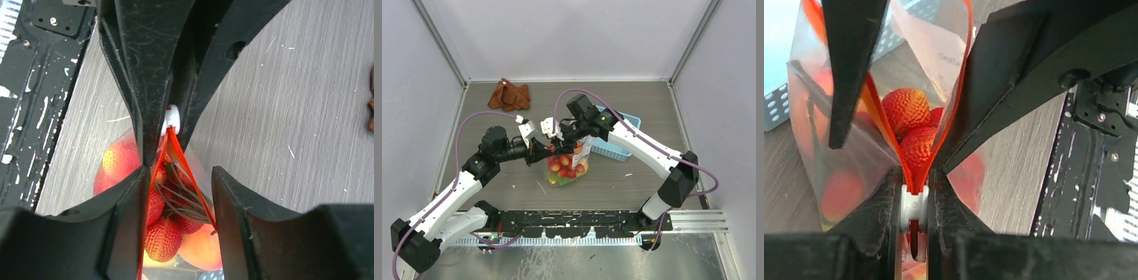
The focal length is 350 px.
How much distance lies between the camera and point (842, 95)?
4.58 inches

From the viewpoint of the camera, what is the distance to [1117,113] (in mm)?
500

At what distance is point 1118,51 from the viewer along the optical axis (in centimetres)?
9.2

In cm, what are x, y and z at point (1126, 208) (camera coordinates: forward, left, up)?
(44.5, -21.2, -8.2)

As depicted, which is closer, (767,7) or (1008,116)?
(1008,116)

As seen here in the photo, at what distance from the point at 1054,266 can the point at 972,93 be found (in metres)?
0.111

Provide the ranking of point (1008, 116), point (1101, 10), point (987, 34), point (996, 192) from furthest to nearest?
1. point (996, 192)
2. point (987, 34)
3. point (1008, 116)
4. point (1101, 10)

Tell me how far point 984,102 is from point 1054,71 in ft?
0.100

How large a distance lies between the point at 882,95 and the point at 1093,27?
35.0 centimetres

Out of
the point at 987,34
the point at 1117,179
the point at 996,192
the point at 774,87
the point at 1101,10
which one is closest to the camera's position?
the point at 1101,10

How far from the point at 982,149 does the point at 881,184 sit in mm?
307

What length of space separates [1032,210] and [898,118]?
0.798ft

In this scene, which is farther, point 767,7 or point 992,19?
point 767,7

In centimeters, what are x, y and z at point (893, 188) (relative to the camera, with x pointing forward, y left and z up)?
(11.7, 2.0, -1.6)

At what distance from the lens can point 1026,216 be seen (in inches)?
15.93

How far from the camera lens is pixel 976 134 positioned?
13.1 centimetres

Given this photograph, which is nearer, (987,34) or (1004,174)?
(987,34)

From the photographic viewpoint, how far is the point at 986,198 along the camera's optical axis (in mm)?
399

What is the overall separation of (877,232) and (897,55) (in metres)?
0.393

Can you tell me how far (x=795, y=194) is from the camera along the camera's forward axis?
0.340 meters

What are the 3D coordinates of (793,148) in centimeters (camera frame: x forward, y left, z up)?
(35.8, 16.8, -0.9)

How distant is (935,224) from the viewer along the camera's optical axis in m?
0.087

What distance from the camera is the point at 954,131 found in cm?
14.6
